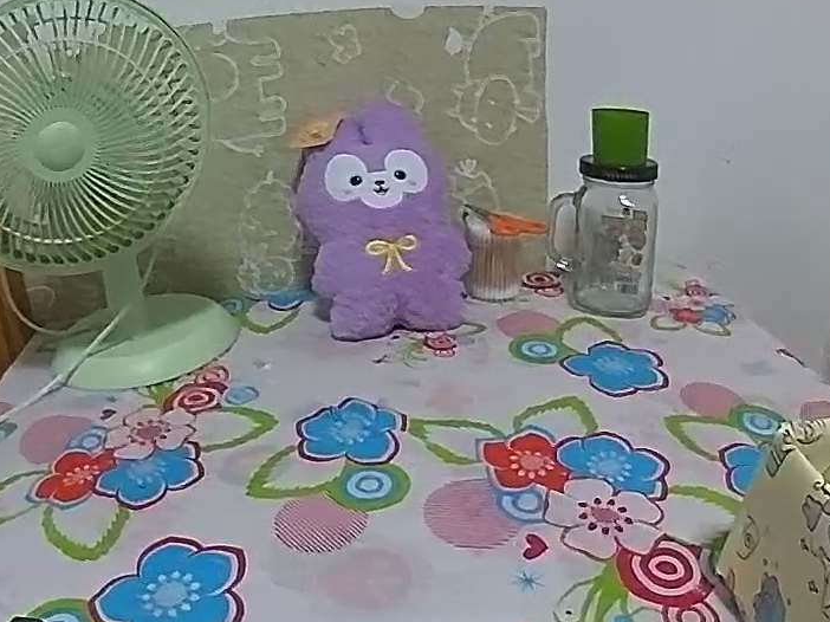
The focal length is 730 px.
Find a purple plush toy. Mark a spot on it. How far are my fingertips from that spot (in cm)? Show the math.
Where the fingertips would meet: pixel (362, 607), depth ≈ 13.1 cm
Purple plush toy: pixel (371, 190), depth ≈ 61.6 cm
Forward = object depth − fingertip depth = 61.6 − 13.1 = 48.5 cm
Right of the fingertips ≈ 0.7 cm
Down from the fingertips ≈ -23.3 cm
Straight-line distance = √(forward² + right² + down²) = √(48.5² + 0.7² + (-23.3)²) = 53.8 cm
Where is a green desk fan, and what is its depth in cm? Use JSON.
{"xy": [63, 116], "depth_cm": 43.4}
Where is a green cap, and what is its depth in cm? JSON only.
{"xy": [622, 133], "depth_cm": 57.0}
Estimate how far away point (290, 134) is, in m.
0.68
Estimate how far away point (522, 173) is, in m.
0.72
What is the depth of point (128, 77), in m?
0.44
